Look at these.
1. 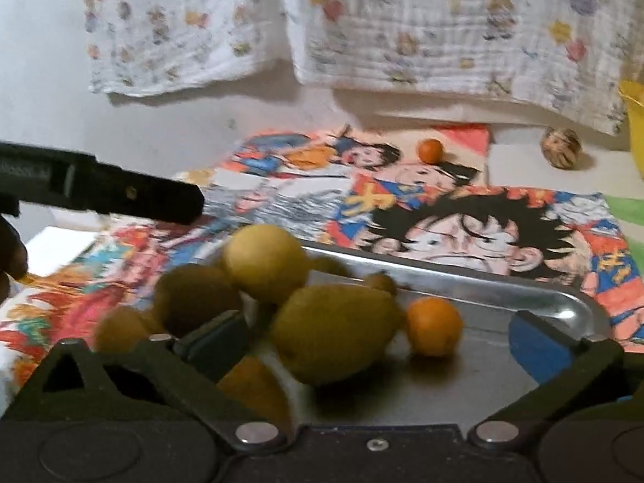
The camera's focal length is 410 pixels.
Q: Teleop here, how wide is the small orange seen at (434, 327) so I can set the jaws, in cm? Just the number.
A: 3.2
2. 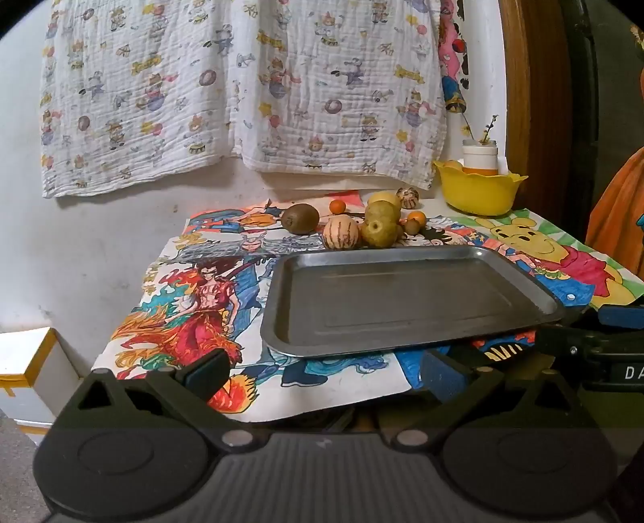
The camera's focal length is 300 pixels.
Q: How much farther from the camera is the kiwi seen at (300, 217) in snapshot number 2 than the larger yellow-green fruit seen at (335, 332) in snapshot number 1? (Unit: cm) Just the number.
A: 27.5
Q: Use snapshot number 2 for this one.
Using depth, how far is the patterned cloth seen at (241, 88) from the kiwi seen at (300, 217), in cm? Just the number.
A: 28.3
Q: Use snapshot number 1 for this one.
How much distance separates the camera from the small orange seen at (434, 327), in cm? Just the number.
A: 21.7
